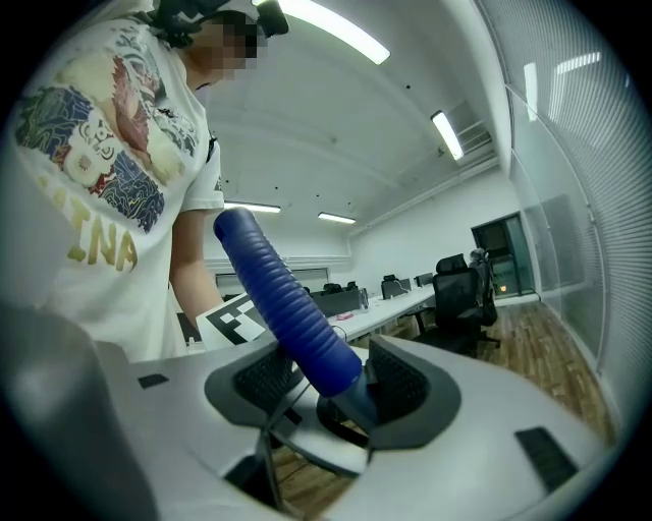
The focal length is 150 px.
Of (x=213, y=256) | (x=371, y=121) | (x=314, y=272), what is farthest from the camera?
(x=314, y=272)

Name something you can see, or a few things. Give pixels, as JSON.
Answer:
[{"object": "ribbed blue grip", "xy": [288, 301]}]

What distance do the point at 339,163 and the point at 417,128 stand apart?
1.71 m

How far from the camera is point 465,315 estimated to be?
865 millimetres

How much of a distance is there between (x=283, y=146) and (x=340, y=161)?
113.0 centimetres

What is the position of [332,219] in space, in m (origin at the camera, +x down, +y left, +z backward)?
(-1.058, -0.068, -3.873)

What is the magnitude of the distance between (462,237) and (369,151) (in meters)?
2.85

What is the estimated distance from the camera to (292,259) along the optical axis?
4.55m

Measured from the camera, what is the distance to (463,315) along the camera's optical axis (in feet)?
2.85

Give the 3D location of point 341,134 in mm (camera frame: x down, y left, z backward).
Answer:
(-2236, -209, -2281)

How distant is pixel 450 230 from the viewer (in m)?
3.10

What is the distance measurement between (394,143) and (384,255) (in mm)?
3079

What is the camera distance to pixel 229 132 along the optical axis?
176.8 cm

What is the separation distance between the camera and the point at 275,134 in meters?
2.03

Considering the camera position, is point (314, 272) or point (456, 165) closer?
point (456, 165)

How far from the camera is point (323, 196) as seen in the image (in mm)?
3957

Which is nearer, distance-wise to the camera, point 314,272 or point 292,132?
point 292,132

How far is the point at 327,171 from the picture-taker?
10.188 feet
